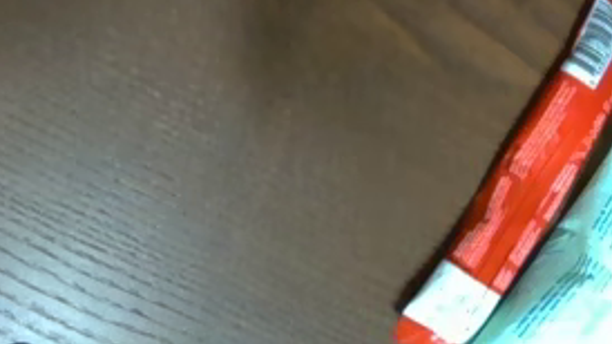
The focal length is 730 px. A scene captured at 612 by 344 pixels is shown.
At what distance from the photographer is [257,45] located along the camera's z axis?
257 millimetres

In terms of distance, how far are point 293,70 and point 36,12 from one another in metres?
0.09

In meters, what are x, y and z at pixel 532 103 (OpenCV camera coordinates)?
(0.087, -0.026, 0.269)

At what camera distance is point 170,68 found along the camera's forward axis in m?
0.26

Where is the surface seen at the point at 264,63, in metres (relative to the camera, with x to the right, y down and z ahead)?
(-0.014, -0.039, 0.258)

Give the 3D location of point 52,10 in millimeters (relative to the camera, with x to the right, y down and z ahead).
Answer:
(-85, -55, 249)

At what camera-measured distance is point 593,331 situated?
25.4cm

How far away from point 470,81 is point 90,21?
136 mm

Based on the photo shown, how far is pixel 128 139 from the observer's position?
25.6 cm

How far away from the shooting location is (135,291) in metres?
0.26

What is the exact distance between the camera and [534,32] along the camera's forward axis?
0.27 metres

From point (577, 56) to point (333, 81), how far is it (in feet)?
0.30

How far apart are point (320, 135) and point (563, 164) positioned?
90mm

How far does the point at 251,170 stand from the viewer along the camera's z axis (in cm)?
26.2

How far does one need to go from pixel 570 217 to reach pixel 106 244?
6.53 inches

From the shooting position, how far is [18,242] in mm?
256

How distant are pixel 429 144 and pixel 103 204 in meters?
0.12

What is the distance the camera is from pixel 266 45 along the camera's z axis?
25.8 centimetres
